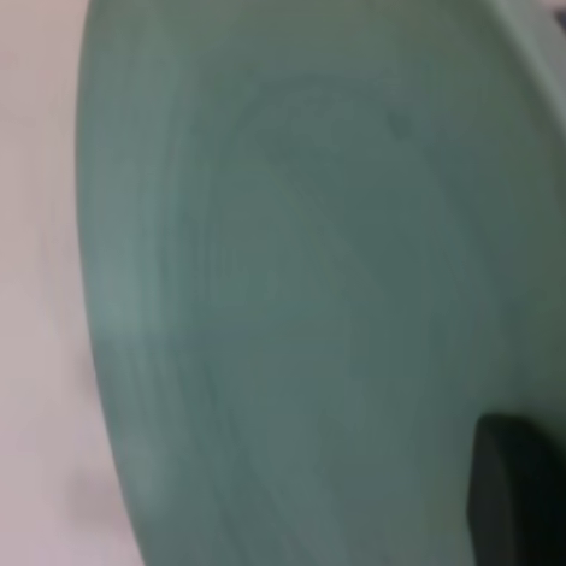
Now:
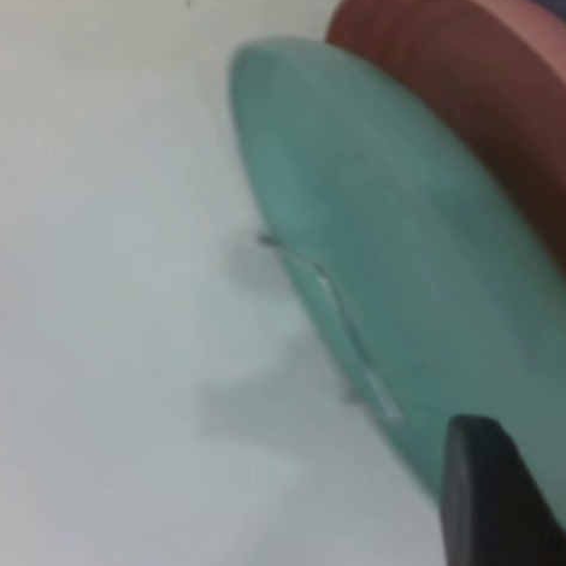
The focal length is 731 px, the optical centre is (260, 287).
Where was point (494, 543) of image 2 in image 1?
on the gripper
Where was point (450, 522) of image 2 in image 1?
on the gripper
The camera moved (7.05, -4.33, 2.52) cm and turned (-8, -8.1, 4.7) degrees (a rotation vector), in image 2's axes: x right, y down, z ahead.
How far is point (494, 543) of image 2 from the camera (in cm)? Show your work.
Same point in image 1: it moves with the camera, so can't triangulate
Depth ≈ 8.7 cm
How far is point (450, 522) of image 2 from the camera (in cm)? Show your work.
Same point in image 1: it moves with the camera, so can't triangulate
Depth ≈ 12.0 cm
